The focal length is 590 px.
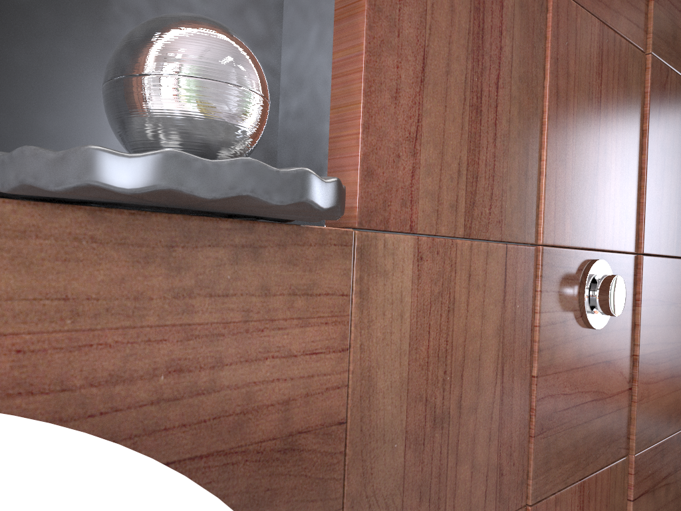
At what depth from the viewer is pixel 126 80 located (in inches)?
13.1

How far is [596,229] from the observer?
32.5 inches

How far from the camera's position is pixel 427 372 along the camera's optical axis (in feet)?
1.88

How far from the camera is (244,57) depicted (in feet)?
1.15

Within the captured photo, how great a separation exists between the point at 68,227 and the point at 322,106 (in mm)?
273

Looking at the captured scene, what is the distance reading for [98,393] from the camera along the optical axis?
35 cm

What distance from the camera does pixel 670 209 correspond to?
1.01m

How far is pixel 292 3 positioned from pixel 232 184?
13.9 inches

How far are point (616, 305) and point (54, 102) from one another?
71 centimetres

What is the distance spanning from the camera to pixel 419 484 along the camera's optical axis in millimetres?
572

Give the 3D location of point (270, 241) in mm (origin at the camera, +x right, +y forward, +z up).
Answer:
(-52, 439, 11)

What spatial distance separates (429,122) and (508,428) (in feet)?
1.20

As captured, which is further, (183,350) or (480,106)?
(480,106)

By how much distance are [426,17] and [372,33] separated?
8cm

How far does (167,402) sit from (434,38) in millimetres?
409

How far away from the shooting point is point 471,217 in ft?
2.03

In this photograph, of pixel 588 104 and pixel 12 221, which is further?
pixel 588 104

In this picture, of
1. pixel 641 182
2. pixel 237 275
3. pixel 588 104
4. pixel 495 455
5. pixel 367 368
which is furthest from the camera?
pixel 641 182

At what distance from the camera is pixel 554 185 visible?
2.41 feet

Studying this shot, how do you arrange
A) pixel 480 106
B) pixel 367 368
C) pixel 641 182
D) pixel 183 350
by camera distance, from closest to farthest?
pixel 183 350, pixel 367 368, pixel 480 106, pixel 641 182

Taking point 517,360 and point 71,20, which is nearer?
point 71,20

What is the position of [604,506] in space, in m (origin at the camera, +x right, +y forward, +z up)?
(0.39, 0.87, -0.37)

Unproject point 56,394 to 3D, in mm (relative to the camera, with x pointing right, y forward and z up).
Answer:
(-162, 337, -79)
